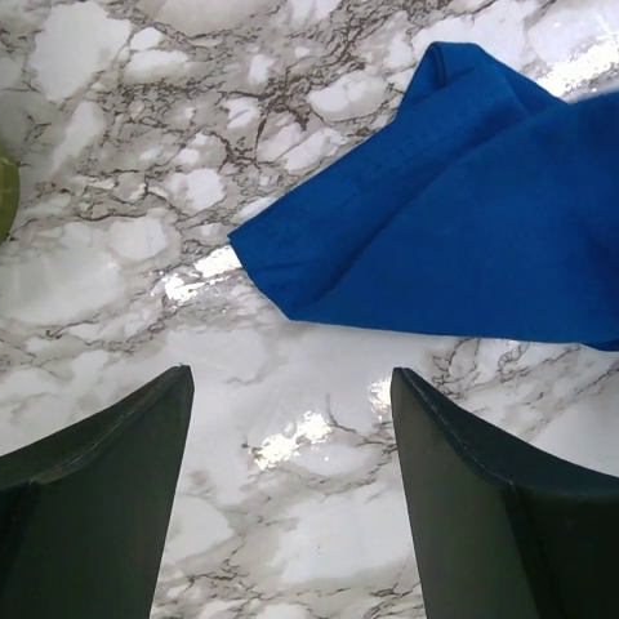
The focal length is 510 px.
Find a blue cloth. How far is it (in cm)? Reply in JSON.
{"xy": [508, 212], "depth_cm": 24.9}
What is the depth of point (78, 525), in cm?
7.8
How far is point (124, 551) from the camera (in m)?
0.097
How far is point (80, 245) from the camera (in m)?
0.278
